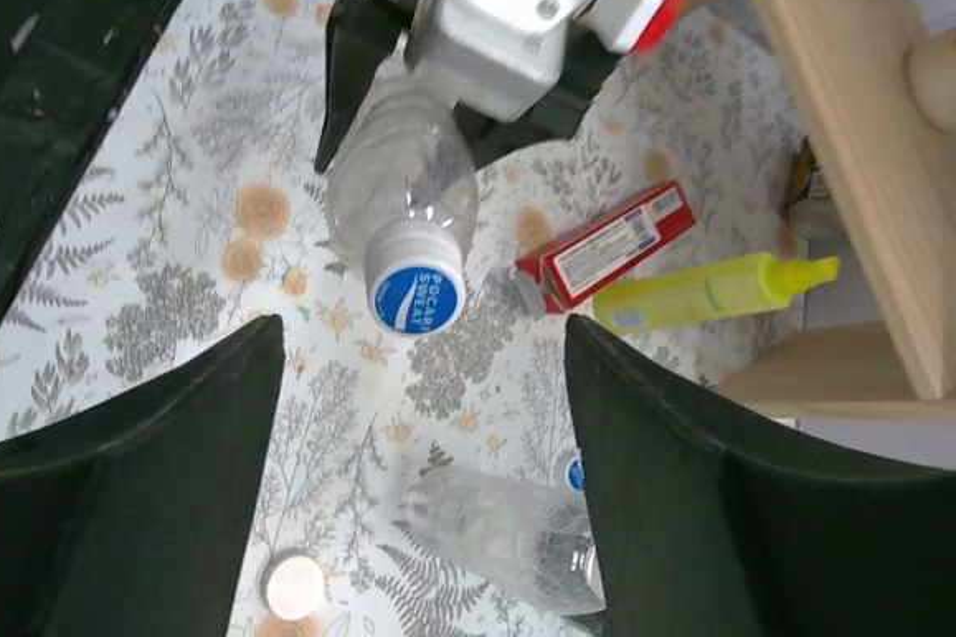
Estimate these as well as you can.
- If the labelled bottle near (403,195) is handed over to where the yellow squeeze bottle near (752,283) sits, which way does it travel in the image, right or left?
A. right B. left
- A.
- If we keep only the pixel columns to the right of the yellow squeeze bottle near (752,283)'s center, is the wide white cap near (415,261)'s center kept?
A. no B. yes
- A.
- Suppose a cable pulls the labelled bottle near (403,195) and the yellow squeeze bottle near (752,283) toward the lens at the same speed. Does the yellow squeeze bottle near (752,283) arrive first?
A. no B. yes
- A.
